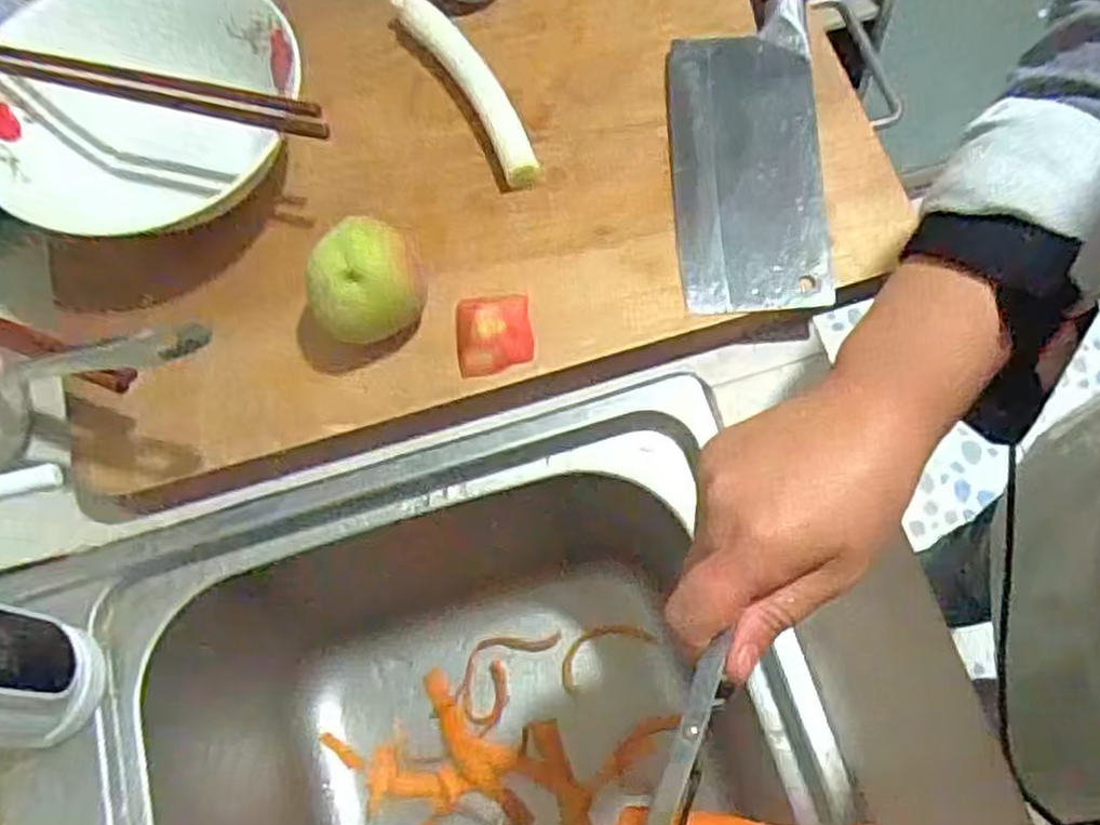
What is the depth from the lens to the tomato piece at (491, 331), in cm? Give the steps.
Edge pixels: (494, 296), (494, 376)
Actual span across the view ~ 4.3 cm
Span in pixels = 376 - 296 = 80 px
Focal length ~ 830 px
Depth = focal length * actual span / span in pixels = 830 * 4.3 / 80 = 44.6 cm
